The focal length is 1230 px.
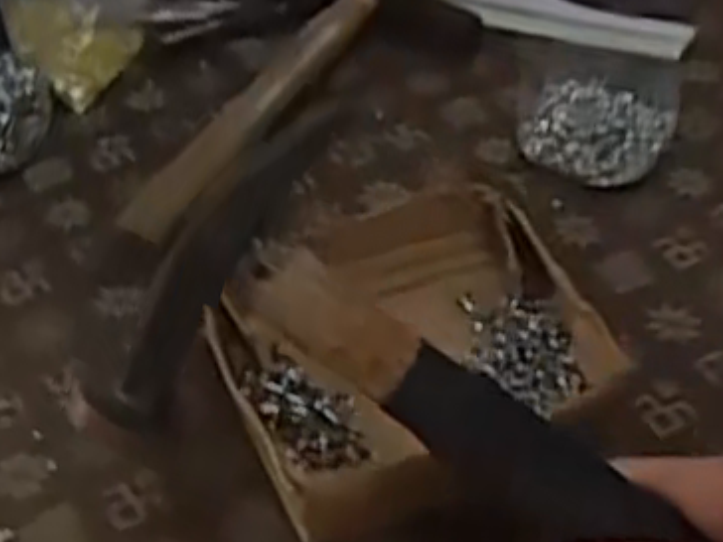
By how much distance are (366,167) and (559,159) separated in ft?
0.321

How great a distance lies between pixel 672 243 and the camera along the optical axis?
542mm

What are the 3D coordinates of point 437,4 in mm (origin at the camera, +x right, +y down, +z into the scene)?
(42, -146, 670)

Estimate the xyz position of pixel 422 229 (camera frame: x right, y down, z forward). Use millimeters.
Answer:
(27, -18, 537)

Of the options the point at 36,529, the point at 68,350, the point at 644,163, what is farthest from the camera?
the point at 644,163

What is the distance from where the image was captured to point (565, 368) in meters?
0.484

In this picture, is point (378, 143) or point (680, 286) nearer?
point (680, 286)

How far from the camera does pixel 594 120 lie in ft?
1.973

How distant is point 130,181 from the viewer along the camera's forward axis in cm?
60.7

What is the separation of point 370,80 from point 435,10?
3.00 inches

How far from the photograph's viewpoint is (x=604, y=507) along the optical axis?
13.66 inches

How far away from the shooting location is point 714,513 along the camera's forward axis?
341 mm

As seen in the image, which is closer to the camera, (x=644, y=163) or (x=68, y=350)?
(x=68, y=350)

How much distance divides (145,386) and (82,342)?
19.4cm

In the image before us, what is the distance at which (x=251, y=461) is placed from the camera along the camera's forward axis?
47.1 cm

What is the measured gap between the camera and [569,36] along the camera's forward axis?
2.233ft

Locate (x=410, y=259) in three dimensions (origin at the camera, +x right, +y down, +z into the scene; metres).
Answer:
(0.021, -0.005, 0.526)

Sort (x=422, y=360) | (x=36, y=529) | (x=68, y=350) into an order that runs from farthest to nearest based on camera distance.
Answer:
(x=68, y=350), (x=36, y=529), (x=422, y=360)

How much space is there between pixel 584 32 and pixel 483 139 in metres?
0.118

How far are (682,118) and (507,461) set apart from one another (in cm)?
30.1

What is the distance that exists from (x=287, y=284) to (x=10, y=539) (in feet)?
0.626

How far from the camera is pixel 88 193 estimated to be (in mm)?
600

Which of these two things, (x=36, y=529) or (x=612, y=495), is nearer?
(x=612, y=495)
